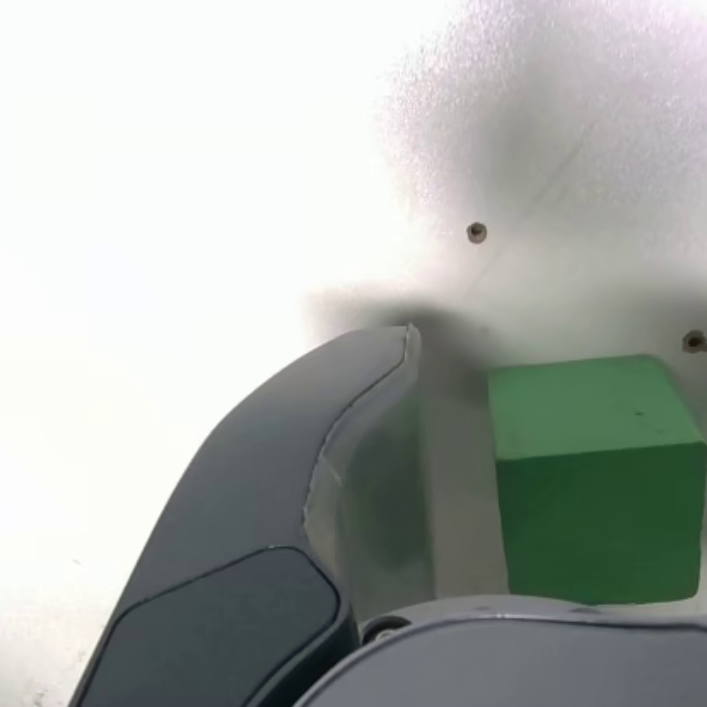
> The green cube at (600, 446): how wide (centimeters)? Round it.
4cm
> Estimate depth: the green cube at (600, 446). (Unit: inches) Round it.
5in
